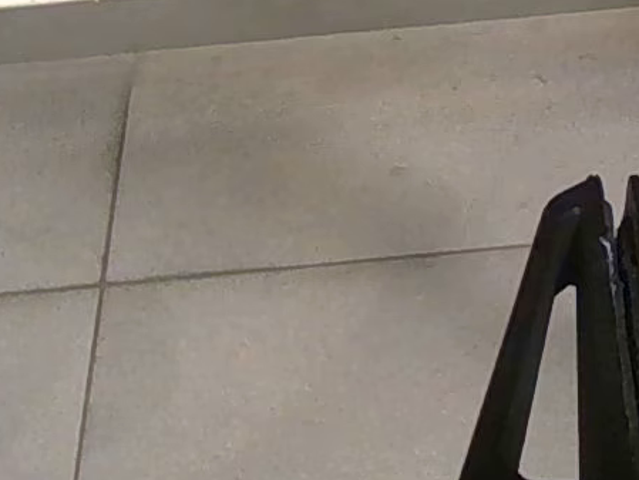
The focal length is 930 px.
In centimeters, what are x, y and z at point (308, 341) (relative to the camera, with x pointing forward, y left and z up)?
(76.3, 0.6, -8.0)

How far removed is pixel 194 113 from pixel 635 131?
15.63 inches

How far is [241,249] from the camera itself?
81.4cm

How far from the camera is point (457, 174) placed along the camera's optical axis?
79.7 cm

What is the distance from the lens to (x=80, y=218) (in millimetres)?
865

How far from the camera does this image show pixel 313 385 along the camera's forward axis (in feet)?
2.44

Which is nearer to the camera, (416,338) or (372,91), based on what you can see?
(416,338)

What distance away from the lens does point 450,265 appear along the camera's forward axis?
76.2 cm

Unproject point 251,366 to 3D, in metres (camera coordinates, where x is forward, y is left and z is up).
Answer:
(0.766, 0.050, -0.100)

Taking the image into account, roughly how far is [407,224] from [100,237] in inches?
10.36

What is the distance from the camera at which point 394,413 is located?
719 mm

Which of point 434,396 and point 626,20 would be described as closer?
point 434,396

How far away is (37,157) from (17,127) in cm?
4.1

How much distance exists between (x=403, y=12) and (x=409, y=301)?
27.7 centimetres

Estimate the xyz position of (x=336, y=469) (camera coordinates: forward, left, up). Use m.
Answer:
(0.713, -0.015, -0.172)

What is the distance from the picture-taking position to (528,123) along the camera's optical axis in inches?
31.64

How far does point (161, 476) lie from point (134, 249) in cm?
19.7

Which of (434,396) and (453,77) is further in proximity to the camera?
(453,77)

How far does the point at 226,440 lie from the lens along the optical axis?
743 millimetres

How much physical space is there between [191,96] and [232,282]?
19.6cm

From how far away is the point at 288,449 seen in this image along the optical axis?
28.69 inches
